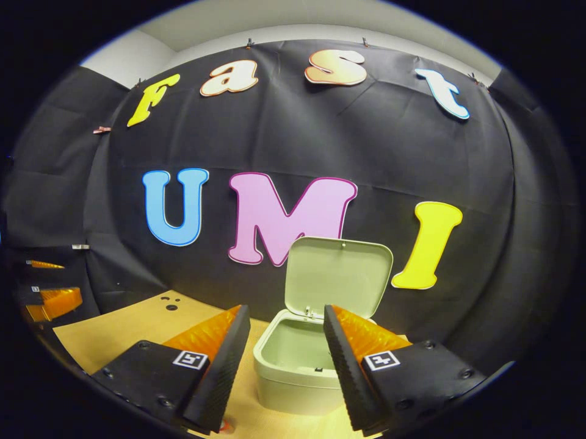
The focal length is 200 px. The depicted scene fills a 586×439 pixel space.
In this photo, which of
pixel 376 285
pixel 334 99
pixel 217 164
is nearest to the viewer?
pixel 376 285

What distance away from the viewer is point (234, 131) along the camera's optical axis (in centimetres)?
51.5

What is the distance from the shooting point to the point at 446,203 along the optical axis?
1.357ft

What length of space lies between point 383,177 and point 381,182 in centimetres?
1.7

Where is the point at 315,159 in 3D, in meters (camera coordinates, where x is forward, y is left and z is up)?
(0.486, -0.060, 0.177)

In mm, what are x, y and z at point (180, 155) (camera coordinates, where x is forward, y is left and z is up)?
(545, 374, 249)

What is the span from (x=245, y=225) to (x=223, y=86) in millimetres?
561

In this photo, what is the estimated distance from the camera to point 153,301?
643 mm

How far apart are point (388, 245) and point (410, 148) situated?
1.000 ft

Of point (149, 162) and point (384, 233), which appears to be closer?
point (384, 233)

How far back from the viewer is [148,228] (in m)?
0.606

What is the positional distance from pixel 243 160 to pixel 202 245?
1.113 ft

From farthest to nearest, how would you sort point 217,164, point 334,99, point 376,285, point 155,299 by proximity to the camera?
point 155,299
point 217,164
point 334,99
point 376,285

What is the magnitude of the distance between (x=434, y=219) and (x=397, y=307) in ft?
1.100

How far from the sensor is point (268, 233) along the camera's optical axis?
0.538m

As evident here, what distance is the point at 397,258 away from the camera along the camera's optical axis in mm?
473

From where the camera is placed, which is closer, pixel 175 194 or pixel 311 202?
pixel 311 202

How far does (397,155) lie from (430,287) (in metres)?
0.454

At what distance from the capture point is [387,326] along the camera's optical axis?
0.538 meters

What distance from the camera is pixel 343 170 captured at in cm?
47.4

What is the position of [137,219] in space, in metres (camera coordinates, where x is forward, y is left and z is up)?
(0.602, 0.621, 0.009)

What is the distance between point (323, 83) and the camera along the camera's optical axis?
0.447 metres

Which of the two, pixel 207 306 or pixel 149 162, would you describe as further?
pixel 207 306
